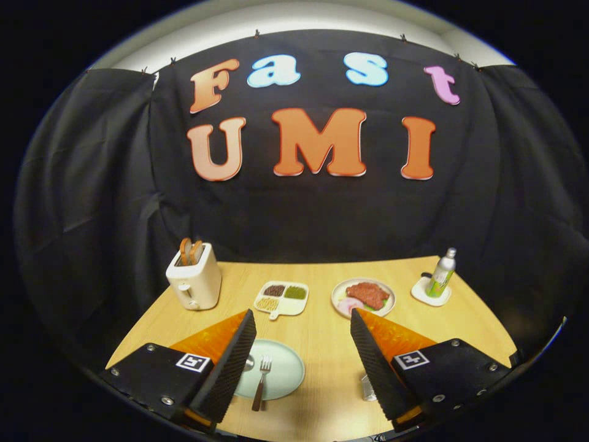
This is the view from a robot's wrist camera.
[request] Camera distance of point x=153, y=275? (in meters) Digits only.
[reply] 0.898
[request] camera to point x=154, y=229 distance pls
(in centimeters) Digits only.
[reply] 91.6
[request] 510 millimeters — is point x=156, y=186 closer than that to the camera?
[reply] no
